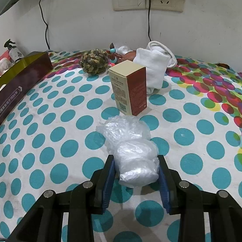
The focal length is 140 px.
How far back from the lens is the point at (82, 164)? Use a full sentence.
The distance between the camera and the point at (82, 164) comes out to 13.3 centimeters.

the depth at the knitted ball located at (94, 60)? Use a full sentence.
From where the picture was taken, the knitted ball located at (94, 60) is about 21.9 centimeters away.

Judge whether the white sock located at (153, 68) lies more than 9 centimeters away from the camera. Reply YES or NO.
YES

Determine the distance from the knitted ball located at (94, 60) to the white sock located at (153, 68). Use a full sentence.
The Euclidean distance from the knitted ball located at (94, 60) to the white sock located at (153, 68) measures 11.5 centimeters.

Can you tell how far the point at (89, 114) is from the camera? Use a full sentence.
The estimated depth of the point at (89, 114) from the camera is 18.0 centimeters.

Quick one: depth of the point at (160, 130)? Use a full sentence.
The depth at the point at (160, 130) is 14.8 centimeters.

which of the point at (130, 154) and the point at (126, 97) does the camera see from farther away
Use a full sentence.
In this photo, of the point at (130, 154) and the point at (126, 97), the more distant one is the point at (126, 97).

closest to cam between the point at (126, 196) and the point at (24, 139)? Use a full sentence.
Looking at the point at (126, 196) and the point at (24, 139), what sits nearer the lens is the point at (126, 196).

